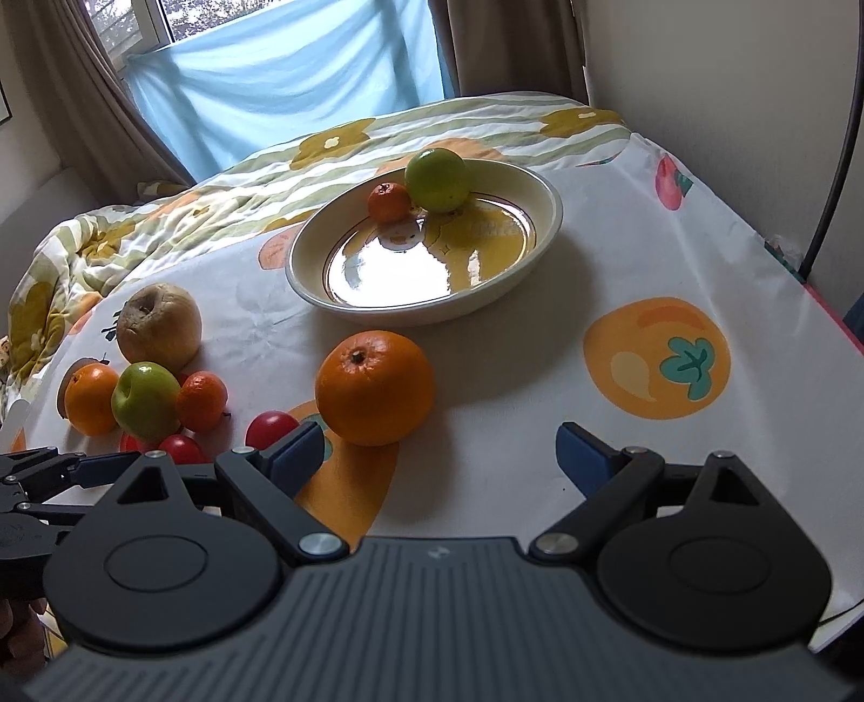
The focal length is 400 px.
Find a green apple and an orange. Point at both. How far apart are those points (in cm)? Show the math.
Green apple: at (145, 393), depth ≈ 20.1 cm
Orange: at (376, 381), depth ≈ 17.3 cm
Difference across the image ≈ 15.6 cm
Depth difference = 20.1 - 17.3 = 2.8 cm
Distance = √(difference across the image² + depth difference²) = √(15.6² + 2.8²) = 15.8 cm
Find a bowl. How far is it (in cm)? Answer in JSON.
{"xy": [427, 269], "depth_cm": 27.8}
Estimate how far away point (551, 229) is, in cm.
23.3
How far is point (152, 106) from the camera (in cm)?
122.0
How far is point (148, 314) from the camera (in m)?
0.24
